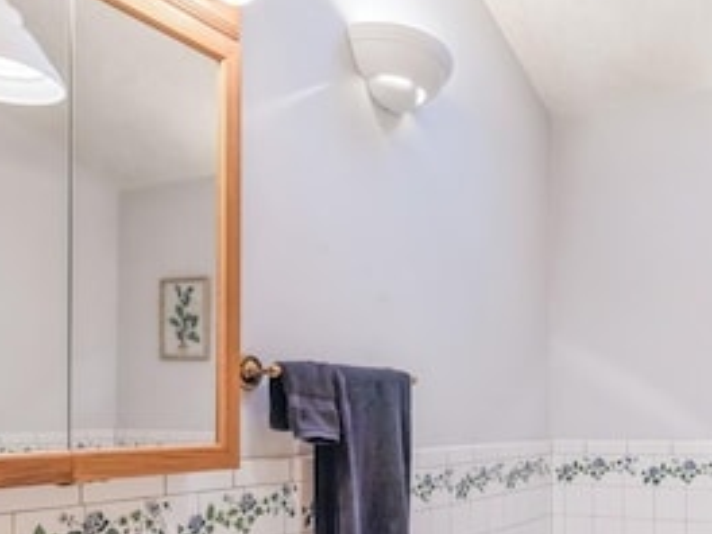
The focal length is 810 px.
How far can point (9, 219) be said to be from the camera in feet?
4.27

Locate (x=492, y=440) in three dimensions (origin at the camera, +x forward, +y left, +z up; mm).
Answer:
(2408, -416, -532)

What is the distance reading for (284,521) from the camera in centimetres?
168

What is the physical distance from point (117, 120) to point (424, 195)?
0.95 m

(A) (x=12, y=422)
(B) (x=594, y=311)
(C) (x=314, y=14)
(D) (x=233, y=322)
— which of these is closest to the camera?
(A) (x=12, y=422)

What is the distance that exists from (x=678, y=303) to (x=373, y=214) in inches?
45.9

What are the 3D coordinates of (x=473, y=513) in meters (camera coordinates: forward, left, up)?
(2.27, -0.34, -0.72)

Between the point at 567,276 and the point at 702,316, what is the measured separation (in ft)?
1.66

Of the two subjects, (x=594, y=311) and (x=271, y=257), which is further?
(x=594, y=311)

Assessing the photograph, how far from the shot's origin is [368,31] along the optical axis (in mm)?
1970

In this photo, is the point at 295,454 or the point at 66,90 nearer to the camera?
the point at 66,90

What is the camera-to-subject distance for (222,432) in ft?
5.00

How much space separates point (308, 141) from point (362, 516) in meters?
0.82

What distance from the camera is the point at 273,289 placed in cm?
174

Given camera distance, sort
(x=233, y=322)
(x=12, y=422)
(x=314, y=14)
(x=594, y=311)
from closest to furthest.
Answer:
(x=12, y=422) < (x=233, y=322) < (x=314, y=14) < (x=594, y=311)

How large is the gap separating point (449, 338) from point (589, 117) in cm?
107

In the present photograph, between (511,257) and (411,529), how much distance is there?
3.29ft

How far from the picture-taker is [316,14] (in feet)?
6.35

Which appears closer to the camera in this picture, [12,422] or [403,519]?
[12,422]

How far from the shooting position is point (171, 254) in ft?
4.96

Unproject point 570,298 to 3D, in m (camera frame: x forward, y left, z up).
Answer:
(2.79, -0.76, -0.11)

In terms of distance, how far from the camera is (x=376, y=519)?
173cm

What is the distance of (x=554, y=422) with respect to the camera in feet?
9.04
